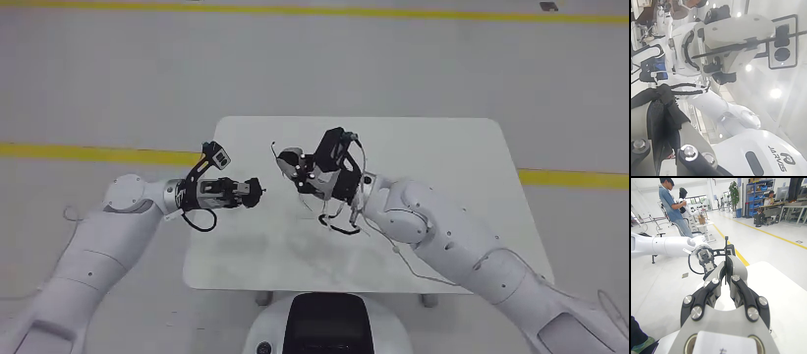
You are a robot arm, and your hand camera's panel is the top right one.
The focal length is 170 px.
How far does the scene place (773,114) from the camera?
5.402 meters

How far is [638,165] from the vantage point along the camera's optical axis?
7.3 centimetres

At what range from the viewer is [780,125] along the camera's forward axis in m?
5.192

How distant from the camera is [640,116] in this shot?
105 millimetres

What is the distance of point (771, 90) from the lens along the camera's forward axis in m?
5.475

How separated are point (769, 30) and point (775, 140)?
1.399 feet

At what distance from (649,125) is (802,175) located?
0.463 meters

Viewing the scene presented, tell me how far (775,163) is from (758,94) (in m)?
5.454

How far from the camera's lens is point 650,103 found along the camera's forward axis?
0.119 m

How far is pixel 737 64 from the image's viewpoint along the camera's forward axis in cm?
18.2

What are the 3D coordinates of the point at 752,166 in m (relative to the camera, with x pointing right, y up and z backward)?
(0.077, -0.197, -0.460)

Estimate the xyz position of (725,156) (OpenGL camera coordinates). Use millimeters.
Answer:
(13, -189, -485)

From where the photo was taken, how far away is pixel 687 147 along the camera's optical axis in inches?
3.47

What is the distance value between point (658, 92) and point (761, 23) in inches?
4.25

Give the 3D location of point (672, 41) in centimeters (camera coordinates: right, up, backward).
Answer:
(-10.1, 9.7, -36.6)

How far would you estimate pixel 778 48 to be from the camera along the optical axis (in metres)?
0.273
